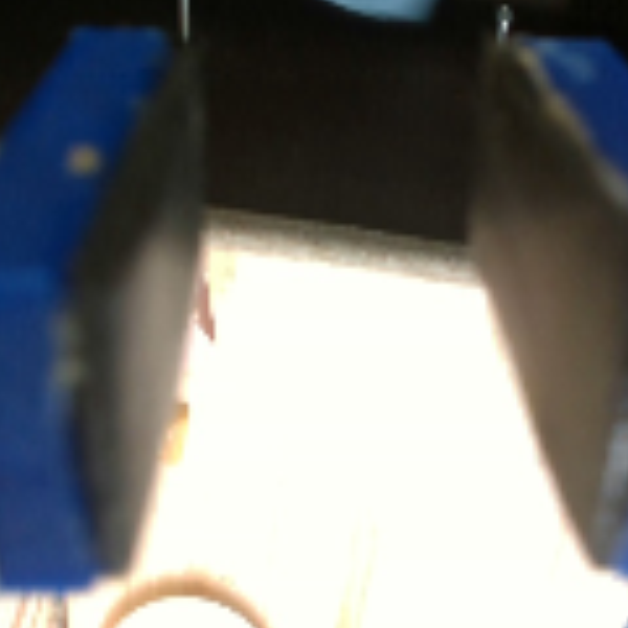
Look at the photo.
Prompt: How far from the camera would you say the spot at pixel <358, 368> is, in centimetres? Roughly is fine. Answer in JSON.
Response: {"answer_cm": 72}

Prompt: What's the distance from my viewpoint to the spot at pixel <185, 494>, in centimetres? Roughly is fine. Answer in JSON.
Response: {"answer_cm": 80}

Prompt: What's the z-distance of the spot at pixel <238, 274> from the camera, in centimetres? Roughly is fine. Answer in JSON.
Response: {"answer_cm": 68}

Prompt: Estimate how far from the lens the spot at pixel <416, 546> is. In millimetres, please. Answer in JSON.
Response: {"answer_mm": 821}

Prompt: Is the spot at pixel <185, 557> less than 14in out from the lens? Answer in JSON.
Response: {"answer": false}

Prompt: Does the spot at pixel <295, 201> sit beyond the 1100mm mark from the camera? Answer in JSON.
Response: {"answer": false}

